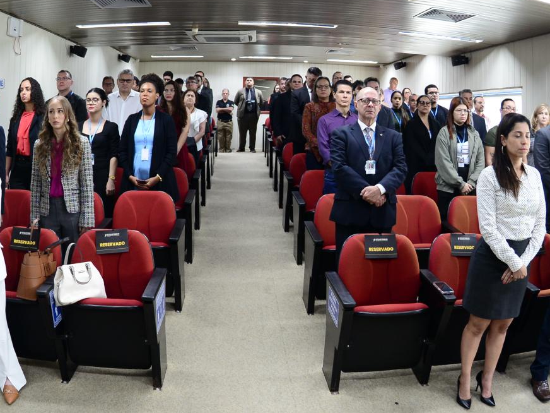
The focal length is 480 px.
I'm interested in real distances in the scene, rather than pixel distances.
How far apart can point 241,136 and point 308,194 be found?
305 inches

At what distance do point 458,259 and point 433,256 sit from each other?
0.51 ft

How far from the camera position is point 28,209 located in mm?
3896

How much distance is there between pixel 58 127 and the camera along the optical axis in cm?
328

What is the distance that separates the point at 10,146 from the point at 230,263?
239cm

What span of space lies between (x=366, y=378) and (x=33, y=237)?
2.30 metres

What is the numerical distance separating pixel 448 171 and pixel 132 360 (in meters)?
3.42

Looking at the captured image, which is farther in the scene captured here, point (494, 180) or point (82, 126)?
point (82, 126)

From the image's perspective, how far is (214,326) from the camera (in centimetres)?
379

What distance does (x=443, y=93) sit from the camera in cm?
1150

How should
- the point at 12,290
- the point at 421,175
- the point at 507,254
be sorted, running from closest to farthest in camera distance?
the point at 507,254, the point at 12,290, the point at 421,175

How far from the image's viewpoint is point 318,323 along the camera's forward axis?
3890 mm

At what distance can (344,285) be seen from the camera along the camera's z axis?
123 inches

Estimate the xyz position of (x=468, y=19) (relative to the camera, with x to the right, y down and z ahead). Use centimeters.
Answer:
(256, -248, 640)

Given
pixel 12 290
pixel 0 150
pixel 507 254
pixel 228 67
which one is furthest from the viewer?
pixel 228 67

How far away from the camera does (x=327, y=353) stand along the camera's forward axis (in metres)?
3.12

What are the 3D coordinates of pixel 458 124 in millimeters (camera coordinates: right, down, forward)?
(1829, -830, 4878)

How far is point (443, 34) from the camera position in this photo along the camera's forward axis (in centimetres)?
781

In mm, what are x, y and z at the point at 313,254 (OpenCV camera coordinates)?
(301, 381, 3905)

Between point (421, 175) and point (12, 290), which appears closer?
point (12, 290)

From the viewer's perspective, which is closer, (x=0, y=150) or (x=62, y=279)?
(x=62, y=279)

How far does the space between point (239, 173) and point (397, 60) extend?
6359 millimetres

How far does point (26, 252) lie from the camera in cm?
300
